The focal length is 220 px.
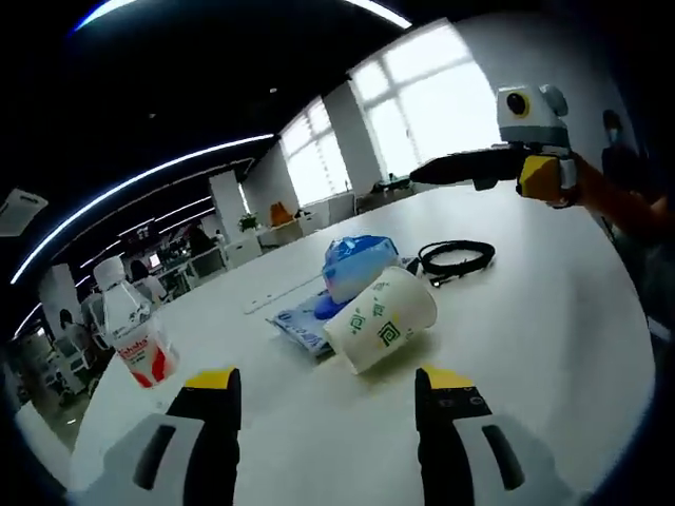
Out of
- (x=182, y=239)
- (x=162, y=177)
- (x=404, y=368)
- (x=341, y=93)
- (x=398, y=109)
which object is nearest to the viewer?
(x=404, y=368)

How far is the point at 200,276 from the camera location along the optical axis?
2301 millimetres

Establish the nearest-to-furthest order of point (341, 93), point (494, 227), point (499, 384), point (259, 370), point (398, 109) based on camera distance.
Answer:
point (499, 384), point (259, 370), point (494, 227), point (398, 109), point (341, 93)

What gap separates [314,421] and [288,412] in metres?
0.028

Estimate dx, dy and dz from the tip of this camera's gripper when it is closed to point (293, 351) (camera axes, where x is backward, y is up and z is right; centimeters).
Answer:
(-12.6, -4.7, -4.3)

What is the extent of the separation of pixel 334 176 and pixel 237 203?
10.275 feet

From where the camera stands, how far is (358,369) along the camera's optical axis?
165mm

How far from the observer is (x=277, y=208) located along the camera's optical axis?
3479 millimetres

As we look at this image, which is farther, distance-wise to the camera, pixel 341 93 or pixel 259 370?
pixel 341 93

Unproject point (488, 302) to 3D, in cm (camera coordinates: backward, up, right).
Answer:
(-20.6, -3.7, 17.6)

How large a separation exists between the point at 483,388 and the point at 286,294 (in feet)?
1.227

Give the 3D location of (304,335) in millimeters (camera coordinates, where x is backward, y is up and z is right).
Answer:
(-236, -73, -31)

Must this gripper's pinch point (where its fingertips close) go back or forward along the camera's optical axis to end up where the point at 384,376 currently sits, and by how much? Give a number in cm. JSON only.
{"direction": "forward", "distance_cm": 4.9}

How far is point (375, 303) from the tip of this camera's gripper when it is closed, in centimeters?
6.8

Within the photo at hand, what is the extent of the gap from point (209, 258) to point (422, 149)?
2.759 meters

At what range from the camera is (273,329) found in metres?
0.316

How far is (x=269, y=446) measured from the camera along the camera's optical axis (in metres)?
0.130

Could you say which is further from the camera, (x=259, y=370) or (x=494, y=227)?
(x=494, y=227)

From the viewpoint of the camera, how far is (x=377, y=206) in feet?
8.309

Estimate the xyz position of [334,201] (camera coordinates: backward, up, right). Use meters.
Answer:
(-2.524, 0.781, 0.029)

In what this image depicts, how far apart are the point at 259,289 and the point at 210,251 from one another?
2.117 meters

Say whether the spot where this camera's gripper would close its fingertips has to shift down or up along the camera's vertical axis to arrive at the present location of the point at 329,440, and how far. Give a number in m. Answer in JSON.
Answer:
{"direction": "down", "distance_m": 0.073}

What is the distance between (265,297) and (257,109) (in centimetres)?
385.8

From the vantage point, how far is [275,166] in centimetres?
492.3

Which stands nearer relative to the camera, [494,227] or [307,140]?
[494,227]

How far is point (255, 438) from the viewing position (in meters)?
0.140

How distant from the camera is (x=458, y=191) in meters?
1.123
